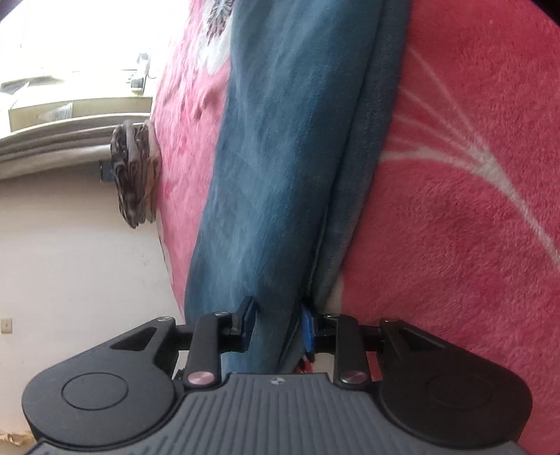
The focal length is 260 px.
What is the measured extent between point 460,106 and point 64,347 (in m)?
1.510

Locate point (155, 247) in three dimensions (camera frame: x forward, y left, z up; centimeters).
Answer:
(146.0, 73.2, -3.8)

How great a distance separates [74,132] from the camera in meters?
1.228

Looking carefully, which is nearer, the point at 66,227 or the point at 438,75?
the point at 438,75

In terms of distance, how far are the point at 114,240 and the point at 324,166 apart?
1.594 metres

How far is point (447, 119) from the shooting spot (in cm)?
7.4

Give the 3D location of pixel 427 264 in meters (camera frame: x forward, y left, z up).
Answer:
(0.090, -0.058, -0.009)

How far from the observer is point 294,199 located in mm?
127

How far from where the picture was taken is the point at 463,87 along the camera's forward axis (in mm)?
65

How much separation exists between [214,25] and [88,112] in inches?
72.91

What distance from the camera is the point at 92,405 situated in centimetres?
3.9

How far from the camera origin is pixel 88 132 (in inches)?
50.59

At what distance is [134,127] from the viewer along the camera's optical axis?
0.652 meters

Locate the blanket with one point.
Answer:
(473, 210)

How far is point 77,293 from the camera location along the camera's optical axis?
1.090m

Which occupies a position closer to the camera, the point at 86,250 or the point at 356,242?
the point at 356,242

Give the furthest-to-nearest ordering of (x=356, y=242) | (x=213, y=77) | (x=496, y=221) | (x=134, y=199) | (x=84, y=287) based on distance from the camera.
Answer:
(x=84, y=287) > (x=134, y=199) > (x=213, y=77) > (x=356, y=242) > (x=496, y=221)

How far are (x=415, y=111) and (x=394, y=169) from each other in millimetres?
27
